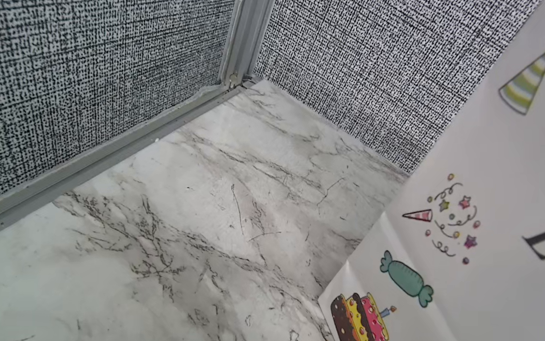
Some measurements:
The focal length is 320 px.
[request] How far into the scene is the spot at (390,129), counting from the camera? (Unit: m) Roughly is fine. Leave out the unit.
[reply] 0.49
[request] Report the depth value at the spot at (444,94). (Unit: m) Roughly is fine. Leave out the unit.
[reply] 0.45
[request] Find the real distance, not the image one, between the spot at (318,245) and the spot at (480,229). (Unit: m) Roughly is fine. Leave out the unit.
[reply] 0.17
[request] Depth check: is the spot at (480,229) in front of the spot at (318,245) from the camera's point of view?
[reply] yep
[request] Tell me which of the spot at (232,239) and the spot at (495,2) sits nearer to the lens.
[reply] spot at (232,239)
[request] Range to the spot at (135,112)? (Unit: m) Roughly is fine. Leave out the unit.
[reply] 0.38
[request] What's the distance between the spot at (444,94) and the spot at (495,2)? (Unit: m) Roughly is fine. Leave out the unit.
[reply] 0.10
